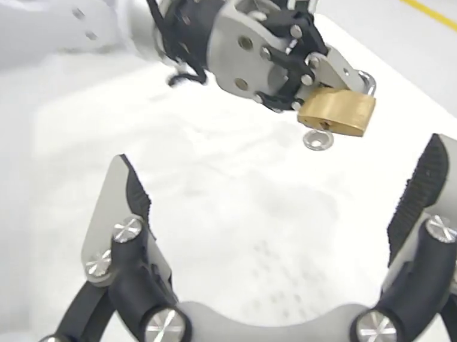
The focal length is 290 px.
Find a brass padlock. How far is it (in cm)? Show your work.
Pixel: (339, 112)
Edge pixels: (303, 103), (371, 117)
Size in the image = sqrt((371 - 303)^2 + (117 - 103)^2) = 69 px
Actual size: about 4.6 cm
Distance = focal length * actual size / size in the image = 290 * 4.6 / 69 = 19.3 cm
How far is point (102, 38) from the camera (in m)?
0.228
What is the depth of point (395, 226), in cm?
9.7
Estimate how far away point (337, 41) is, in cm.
58.0
